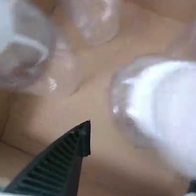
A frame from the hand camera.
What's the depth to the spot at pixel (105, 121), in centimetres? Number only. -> 19.2
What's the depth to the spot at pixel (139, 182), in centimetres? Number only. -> 18.3
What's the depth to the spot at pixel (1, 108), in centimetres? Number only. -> 18.1
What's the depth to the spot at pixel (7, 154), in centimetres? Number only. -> 17.8
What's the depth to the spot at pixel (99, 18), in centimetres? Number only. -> 17.3
